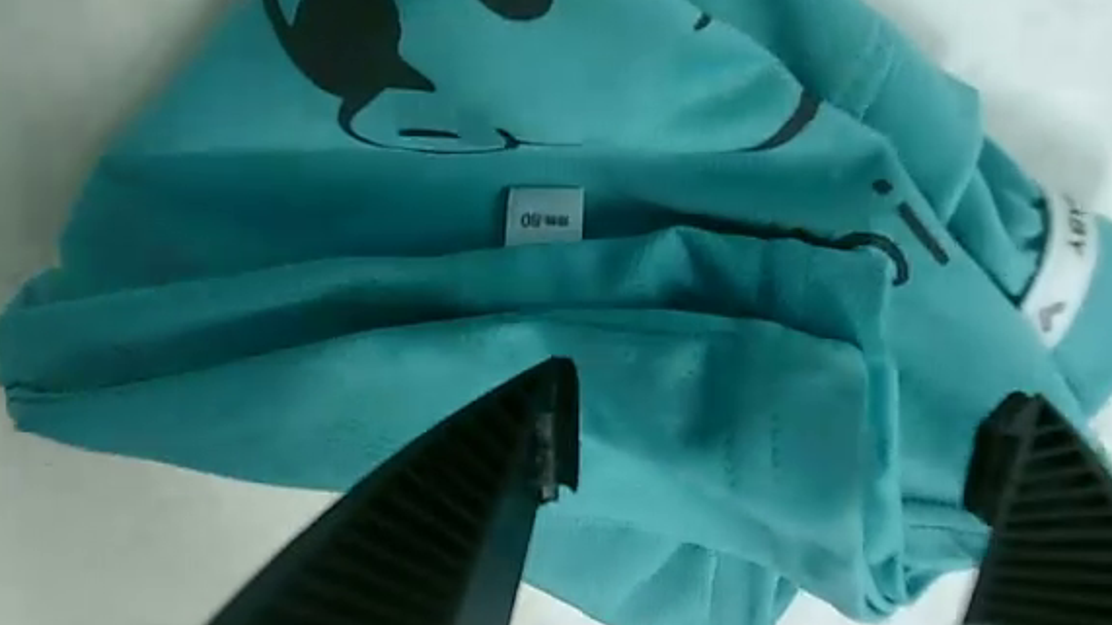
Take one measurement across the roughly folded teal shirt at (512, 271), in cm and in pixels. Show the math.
Actual span ≈ 15.7 cm
Endpoints: (219, 28), (908, 600)
Apparent span = √((908 - 219)² + (600 - 28)²) = 895 px
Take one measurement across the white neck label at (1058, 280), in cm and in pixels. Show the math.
Actual span ≈ 2.4 cm
Endpoints: (1045, 342), (1077, 202)
Apparent span = √((1077 - 1045)² + (342 - 202)²) = 144 px
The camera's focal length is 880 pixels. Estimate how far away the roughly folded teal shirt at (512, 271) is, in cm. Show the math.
Distance from the camera = focal length × actual span / apparent span = 880 × 15.7 / 895 = 15.4 cm
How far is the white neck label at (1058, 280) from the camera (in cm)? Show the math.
Distance from the camera = focal length × actual span / apparent span = 880 × 2.4 / 144 = 14.7 cm
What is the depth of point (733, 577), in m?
0.178
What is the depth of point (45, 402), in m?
0.153
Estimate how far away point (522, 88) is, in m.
0.140
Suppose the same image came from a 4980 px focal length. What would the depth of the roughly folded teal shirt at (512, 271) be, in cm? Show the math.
Distance from the camera = focal length × actual span / apparent span = 4980 × 15.7 / 895 = 87.4 cm
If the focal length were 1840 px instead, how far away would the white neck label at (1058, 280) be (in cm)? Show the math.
Distance from the camera = focal length × actual span / apparent span = 1840 × 2.4 / 144 = 30.7 cm
